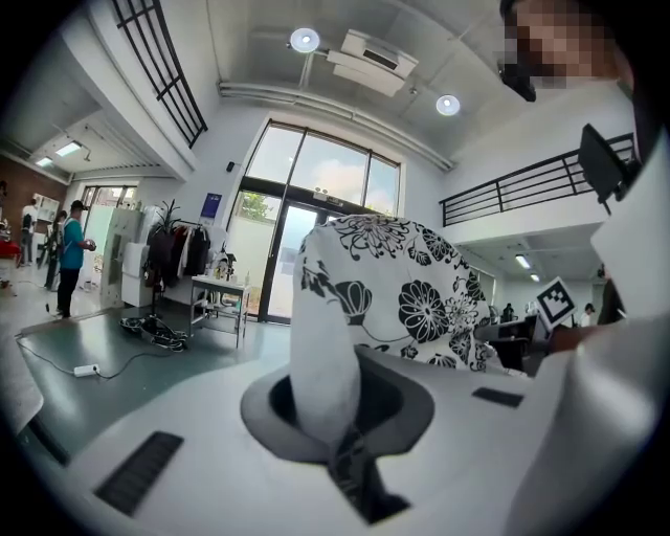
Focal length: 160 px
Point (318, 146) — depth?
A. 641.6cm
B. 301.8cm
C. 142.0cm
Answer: B
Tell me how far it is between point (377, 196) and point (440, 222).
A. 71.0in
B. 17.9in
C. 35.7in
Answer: A
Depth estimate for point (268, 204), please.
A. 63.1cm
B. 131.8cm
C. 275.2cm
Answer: C
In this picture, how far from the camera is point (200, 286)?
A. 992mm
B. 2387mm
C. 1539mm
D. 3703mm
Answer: C
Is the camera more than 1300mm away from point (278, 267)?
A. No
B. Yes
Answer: B
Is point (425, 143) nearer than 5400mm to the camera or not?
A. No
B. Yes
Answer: B
